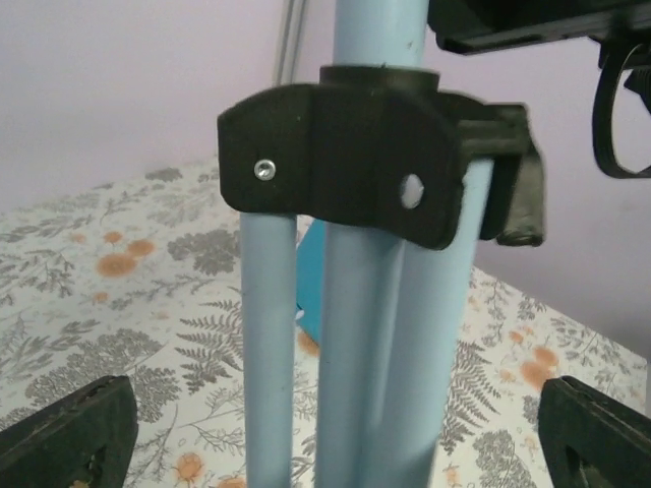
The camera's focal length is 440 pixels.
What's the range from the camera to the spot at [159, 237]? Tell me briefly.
From the lens, the spot at [159, 237] is about 54.7 centimeters away.
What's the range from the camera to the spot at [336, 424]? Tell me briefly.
From the lens, the spot at [336, 424] is about 11.0 centimeters away.
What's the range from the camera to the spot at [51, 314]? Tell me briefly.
From the lens, the spot at [51, 314] is about 41.6 centimeters away.
